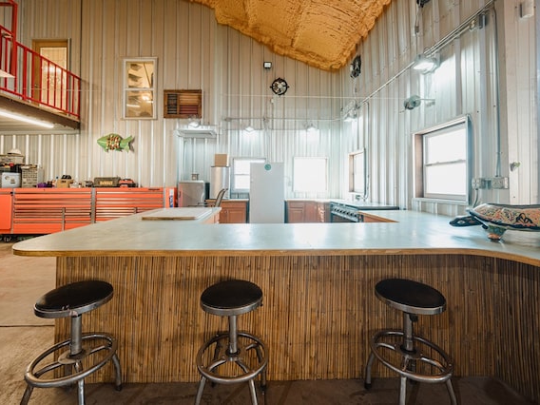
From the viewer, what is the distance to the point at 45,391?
5.34 ft

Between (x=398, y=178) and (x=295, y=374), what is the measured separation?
3.03 meters

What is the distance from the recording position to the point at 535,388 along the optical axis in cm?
143

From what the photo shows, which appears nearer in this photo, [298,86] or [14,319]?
[14,319]

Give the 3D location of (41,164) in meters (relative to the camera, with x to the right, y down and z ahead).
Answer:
(-5.34, -0.88, 6.10)

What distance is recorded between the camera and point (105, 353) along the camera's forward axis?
1724 millimetres

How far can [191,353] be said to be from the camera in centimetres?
169

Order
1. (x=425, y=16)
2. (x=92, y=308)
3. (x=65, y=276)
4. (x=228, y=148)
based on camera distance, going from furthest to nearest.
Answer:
(x=228, y=148), (x=425, y=16), (x=65, y=276), (x=92, y=308)

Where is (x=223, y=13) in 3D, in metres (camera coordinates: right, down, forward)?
(-1.07, -4.43, 5.94)

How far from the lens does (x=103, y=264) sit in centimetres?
167

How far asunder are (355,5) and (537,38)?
2853 mm

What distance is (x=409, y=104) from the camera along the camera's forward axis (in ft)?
9.39

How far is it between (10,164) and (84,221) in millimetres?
2038

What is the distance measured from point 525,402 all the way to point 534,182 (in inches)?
62.1

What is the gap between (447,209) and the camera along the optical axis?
2.70 metres

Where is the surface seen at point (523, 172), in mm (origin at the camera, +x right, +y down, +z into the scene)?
(2058, -242, 1949)

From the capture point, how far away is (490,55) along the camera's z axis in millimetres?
2114

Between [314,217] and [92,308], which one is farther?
[314,217]

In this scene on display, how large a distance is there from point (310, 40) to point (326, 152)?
2.52 meters

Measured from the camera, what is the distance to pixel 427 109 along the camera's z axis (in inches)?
116

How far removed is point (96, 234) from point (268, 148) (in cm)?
511

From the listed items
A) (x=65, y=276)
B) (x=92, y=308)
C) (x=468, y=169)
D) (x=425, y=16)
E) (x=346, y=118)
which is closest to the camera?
(x=92, y=308)

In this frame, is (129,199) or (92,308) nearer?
(92,308)
